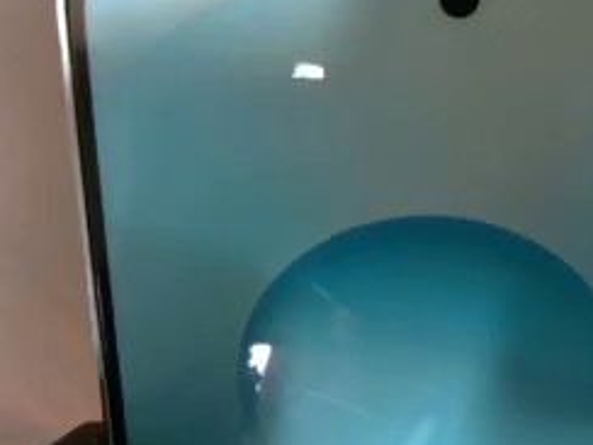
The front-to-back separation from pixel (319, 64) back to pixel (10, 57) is 12 cm.
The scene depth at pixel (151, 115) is 8 cm.
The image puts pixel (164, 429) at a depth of 9 cm.
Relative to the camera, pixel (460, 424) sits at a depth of 8 cm.
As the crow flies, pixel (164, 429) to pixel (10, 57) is 13 cm.
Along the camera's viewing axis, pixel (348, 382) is 8 cm out.
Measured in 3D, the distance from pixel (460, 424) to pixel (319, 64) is 4 cm.
